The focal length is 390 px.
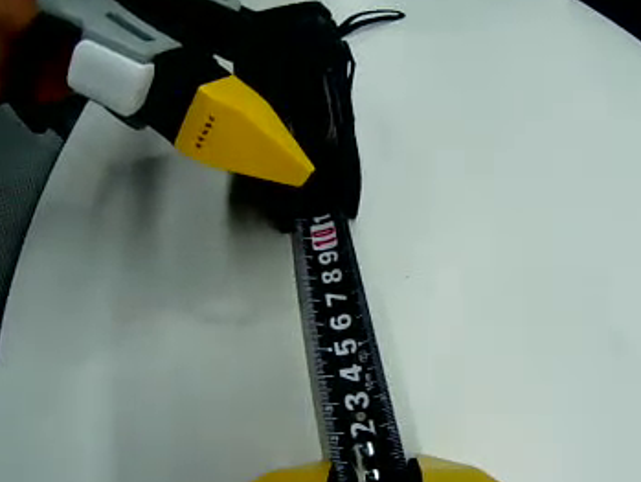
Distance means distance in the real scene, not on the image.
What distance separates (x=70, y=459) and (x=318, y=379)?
0.416ft

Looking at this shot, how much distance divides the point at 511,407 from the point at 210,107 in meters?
0.149

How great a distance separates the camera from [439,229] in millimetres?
168

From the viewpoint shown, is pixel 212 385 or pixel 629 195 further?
pixel 629 195

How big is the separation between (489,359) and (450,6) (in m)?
0.341

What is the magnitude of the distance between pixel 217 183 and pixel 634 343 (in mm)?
221

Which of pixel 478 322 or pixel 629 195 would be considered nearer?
pixel 478 322

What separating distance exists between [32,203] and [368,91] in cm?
27.3

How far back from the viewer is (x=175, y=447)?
0.130 m

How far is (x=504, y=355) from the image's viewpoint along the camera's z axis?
0.131m

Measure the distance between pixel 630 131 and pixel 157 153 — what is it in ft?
1.038

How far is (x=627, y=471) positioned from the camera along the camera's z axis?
0.304 feet

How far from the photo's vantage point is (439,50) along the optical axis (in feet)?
0.864

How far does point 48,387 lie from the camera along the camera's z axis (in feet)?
0.503

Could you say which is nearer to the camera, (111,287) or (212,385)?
(212,385)

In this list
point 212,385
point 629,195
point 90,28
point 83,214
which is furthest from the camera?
point 83,214

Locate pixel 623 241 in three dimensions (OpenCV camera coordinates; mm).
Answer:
(147, -3, 149)

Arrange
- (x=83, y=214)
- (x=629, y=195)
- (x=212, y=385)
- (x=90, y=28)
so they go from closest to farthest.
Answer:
(x=90, y=28) → (x=212, y=385) → (x=629, y=195) → (x=83, y=214)

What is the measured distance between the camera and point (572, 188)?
171 millimetres

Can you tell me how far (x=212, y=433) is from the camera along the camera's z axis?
13.2cm

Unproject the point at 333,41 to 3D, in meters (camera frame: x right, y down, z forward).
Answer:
(0.003, -0.076, 0.135)

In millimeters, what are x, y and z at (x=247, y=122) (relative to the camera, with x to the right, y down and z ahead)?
(-25, -40, 126)

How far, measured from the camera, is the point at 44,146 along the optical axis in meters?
0.272
